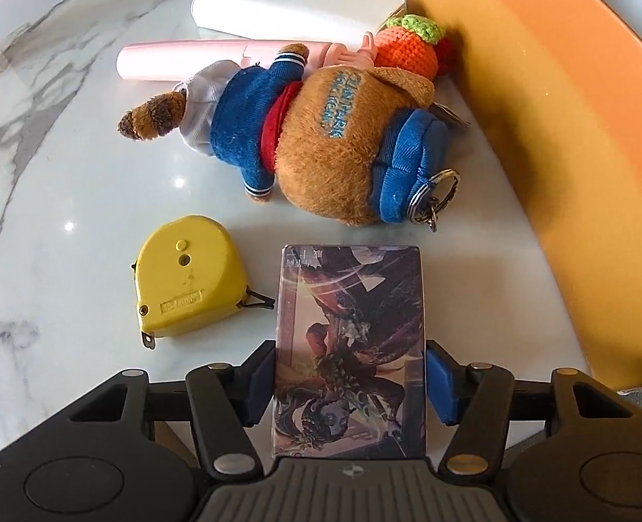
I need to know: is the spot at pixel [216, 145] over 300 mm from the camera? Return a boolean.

False

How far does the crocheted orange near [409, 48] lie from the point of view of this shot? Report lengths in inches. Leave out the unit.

6.6

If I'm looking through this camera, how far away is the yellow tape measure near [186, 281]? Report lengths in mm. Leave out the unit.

152

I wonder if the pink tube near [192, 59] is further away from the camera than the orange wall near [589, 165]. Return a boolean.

True

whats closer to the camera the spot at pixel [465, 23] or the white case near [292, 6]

spot at pixel [465, 23]

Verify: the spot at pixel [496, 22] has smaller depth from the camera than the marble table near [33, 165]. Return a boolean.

True

